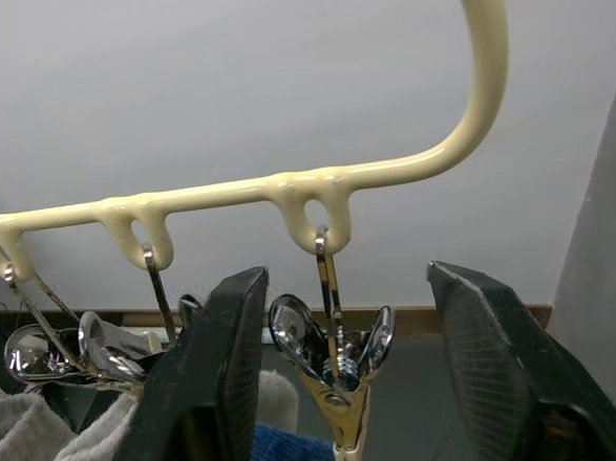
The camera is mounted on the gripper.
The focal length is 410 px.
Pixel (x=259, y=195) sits 0.121 m from the camera.
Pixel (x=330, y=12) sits 0.659 m from the camera.
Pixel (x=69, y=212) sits 0.138 m from the camera.
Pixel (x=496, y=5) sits 0.077 m from the camera.
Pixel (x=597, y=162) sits 0.713 m from the camera.
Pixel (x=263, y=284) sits 0.096 m from the camera.
